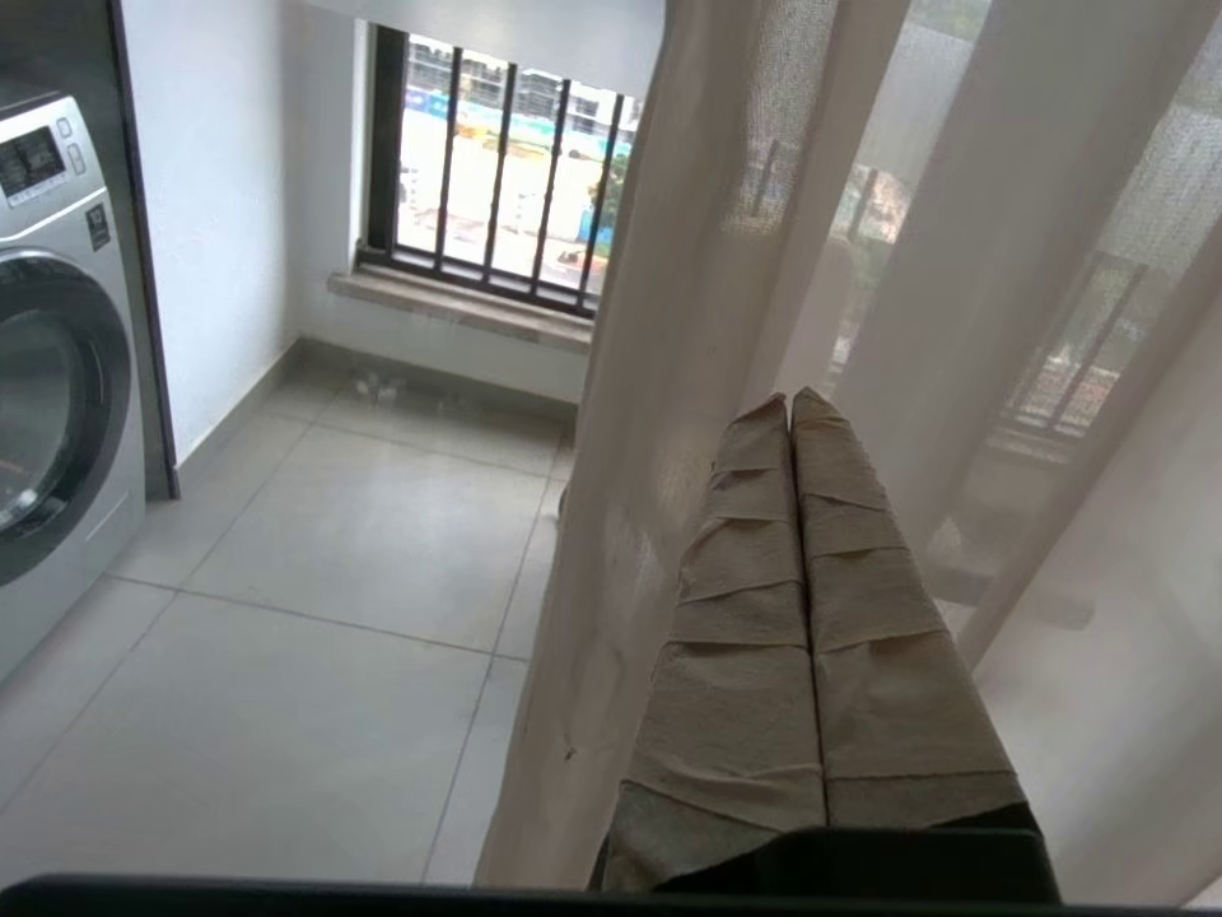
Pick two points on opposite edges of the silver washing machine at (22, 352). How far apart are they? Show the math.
Real size ~ 85.0 cm
Opposite edges: (22, 87), (22, 659)
Size in pixels = 659 - 87 = 572 px
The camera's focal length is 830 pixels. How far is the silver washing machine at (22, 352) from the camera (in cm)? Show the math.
Distance = focal length * real size / size in pixels = 830 * 85.0 / 572 = 123.3 cm
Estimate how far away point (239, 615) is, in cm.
150.3
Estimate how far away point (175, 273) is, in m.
1.479
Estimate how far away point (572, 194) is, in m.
2.037
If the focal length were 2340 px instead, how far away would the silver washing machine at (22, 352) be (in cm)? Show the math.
Distance = focal length * real size / size in pixels = 2340 * 85.0 / 572 = 347.7 cm
